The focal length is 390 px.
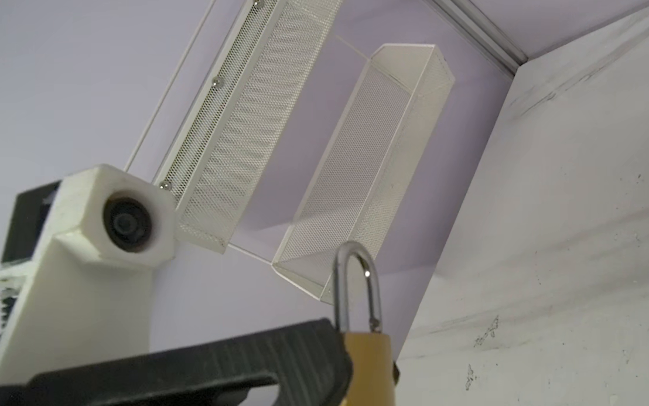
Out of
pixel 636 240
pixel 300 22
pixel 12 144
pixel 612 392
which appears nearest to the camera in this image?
pixel 612 392

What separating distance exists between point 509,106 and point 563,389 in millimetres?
442

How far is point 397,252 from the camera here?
2.111 ft

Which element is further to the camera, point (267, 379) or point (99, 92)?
point (99, 92)

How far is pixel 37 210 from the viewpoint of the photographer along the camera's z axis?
16.2 cm

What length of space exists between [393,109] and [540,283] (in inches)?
12.99

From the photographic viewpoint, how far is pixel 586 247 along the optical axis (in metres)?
0.35

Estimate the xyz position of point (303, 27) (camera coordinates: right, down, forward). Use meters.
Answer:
(-0.017, -0.180, 0.471)

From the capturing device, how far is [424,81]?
481 mm

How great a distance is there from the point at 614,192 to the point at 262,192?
1.449 feet

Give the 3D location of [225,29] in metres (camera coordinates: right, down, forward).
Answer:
(-0.120, -0.209, 0.575)

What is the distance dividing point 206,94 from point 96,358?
45.5 cm

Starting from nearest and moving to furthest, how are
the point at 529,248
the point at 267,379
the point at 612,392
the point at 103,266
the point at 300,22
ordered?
the point at 267,379 → the point at 103,266 → the point at 612,392 → the point at 529,248 → the point at 300,22

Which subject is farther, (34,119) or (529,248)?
(34,119)

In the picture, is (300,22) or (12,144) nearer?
(300,22)

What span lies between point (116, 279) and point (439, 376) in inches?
17.00

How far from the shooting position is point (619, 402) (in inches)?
10.26

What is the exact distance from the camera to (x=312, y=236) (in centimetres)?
58.5

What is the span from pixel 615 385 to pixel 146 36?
62.3 cm

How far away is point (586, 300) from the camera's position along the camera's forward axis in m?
0.33

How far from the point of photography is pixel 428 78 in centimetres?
48.3

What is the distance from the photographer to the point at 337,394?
8.3cm

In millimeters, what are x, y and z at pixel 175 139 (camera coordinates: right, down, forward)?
(-181, -72, 562)
